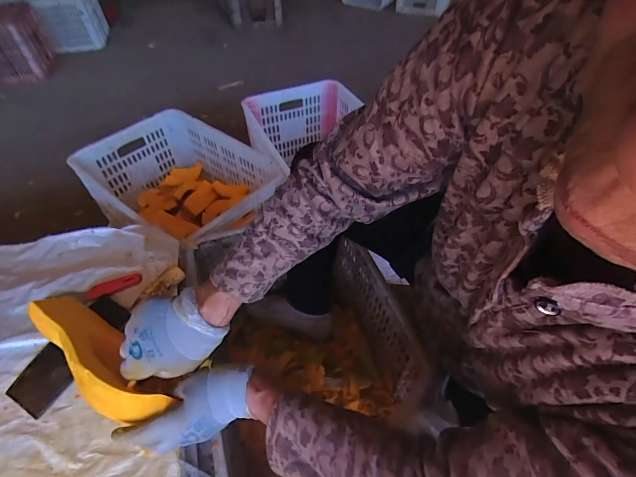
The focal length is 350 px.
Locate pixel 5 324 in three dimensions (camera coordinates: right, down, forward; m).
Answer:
(-0.519, 0.143, 0.588)

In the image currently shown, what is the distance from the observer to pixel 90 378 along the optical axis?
15.91 inches

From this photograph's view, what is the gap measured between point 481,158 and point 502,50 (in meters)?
0.071

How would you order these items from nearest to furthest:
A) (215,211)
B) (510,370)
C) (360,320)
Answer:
(510,370) → (360,320) → (215,211)

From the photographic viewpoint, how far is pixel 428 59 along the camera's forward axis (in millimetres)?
252

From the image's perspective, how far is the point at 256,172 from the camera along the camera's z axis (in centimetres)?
111.0

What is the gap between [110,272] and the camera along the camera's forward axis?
25.97 inches

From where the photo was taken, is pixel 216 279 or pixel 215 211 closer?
pixel 216 279

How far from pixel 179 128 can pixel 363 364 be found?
3.361 ft

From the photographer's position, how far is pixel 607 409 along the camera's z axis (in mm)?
180

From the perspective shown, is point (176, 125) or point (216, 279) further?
point (176, 125)

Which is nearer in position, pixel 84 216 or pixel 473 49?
pixel 473 49

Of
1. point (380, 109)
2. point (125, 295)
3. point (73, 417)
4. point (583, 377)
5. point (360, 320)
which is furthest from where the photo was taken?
point (360, 320)

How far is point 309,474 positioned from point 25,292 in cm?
60.5

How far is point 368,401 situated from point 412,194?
0.576 meters

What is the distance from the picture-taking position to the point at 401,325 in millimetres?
653

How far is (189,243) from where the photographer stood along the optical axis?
30.84 inches

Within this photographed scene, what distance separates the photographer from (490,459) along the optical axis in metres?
0.236

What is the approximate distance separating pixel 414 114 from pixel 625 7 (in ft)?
0.430

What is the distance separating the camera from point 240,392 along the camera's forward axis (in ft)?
1.318

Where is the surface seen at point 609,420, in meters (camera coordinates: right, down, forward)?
(0.147, 0.092, 0.178)

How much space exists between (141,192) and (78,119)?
2.392ft

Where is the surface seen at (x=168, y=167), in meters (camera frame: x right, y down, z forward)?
(-0.585, -0.278, 1.382)
